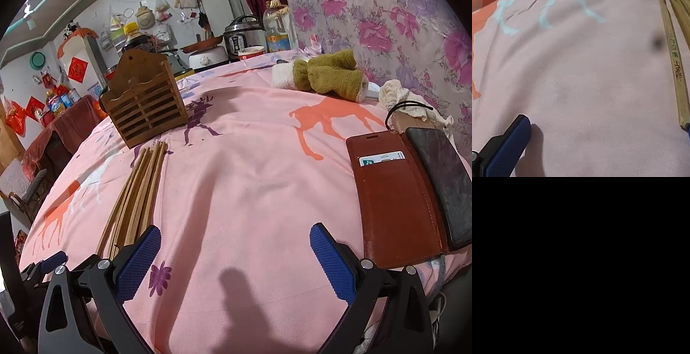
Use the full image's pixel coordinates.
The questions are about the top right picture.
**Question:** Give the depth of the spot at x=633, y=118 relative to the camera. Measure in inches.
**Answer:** Approximately 5in

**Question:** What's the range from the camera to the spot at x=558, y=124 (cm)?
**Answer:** Approximately 12cm

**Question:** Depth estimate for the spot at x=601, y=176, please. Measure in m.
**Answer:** Approximately 0.10m

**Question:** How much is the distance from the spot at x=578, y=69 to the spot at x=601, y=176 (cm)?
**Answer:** Approximately 8cm

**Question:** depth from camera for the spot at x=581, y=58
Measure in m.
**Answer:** Approximately 0.15m

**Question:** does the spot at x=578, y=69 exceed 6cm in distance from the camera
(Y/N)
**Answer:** Y

